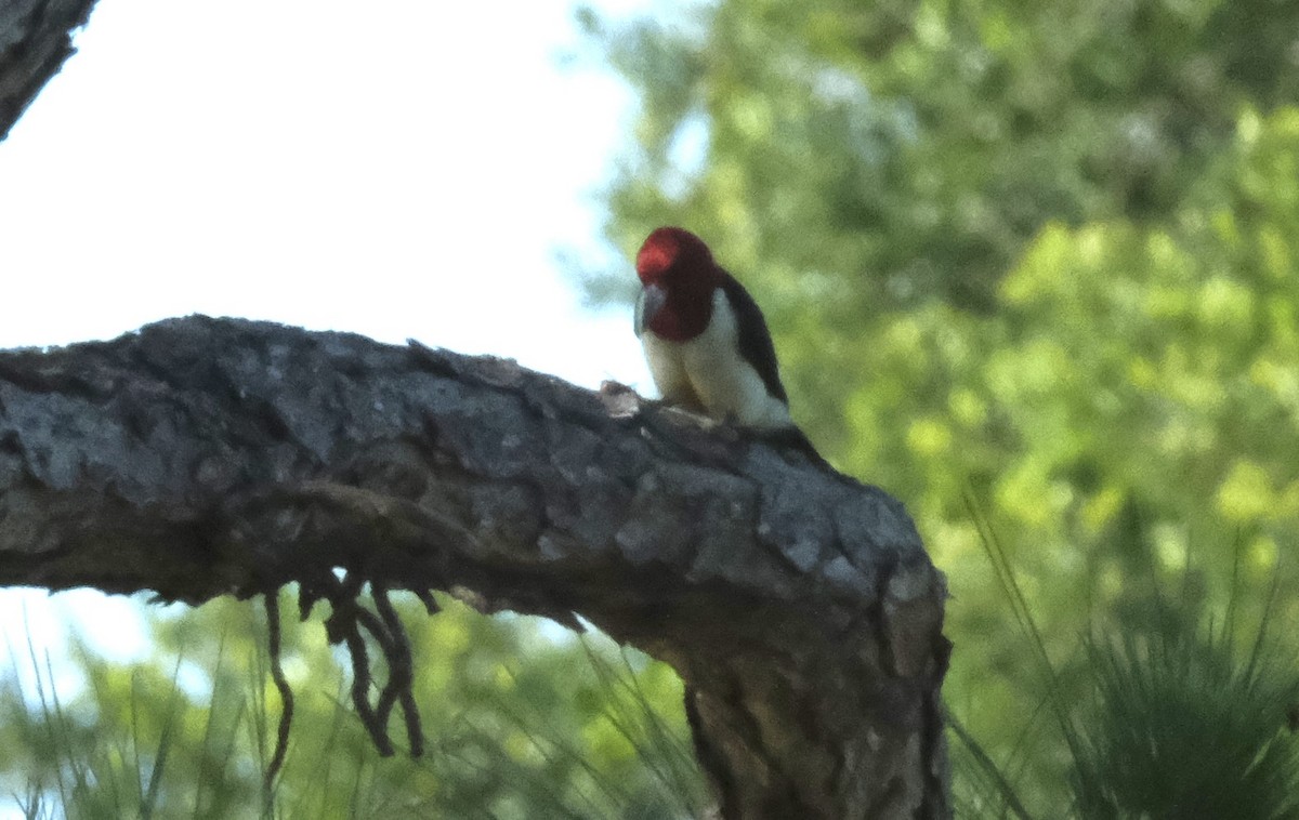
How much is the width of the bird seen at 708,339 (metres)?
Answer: About 0.088 metres, judging by the image.
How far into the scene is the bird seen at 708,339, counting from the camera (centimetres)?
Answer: Somewhere near 165.7 centimetres.
